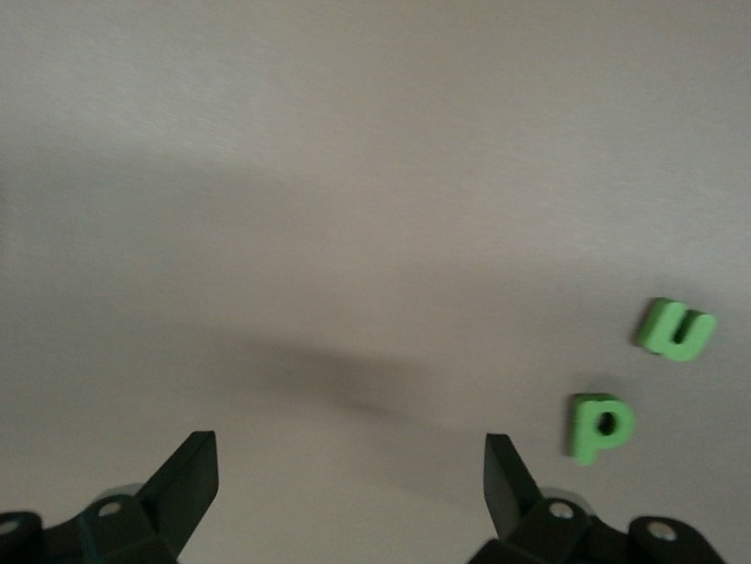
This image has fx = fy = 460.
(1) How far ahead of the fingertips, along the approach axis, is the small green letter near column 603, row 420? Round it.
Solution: roughly 2 inches
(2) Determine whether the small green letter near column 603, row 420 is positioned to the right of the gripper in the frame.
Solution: yep
